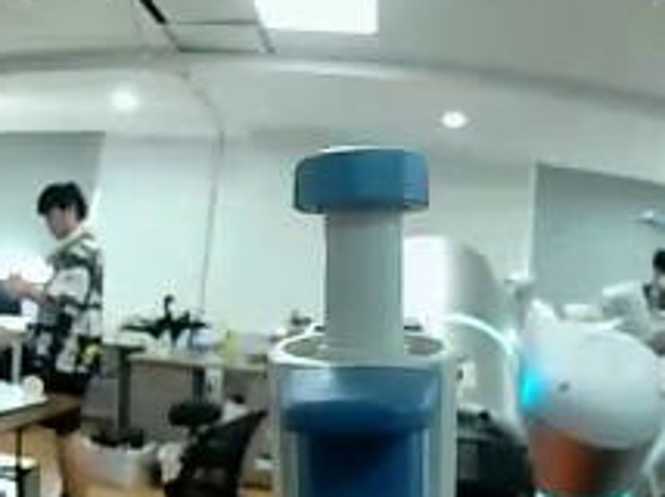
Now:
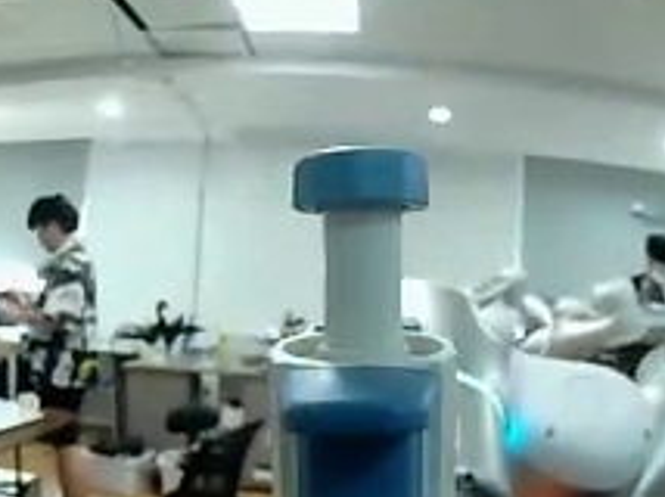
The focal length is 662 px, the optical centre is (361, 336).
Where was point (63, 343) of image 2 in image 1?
[68, 328]
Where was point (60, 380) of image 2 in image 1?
[65, 365]
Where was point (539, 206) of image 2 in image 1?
[550, 214]
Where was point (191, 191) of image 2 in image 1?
[203, 186]
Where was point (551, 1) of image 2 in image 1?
[569, 8]
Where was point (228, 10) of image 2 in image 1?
[247, 7]
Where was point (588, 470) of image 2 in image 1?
[604, 424]
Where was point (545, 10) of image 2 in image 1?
[562, 17]
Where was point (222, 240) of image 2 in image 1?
[231, 237]
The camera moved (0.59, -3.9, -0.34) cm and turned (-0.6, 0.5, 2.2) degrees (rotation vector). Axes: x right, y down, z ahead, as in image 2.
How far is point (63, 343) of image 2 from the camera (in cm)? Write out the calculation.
In image 1: (68, 328)
Lens distortion: too large to triangulate
Estimated depth ≈ 253.9 cm
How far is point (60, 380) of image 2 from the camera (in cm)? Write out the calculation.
In image 1: (65, 365)
Lens distortion: too large to triangulate
Estimated depth ≈ 255.6 cm
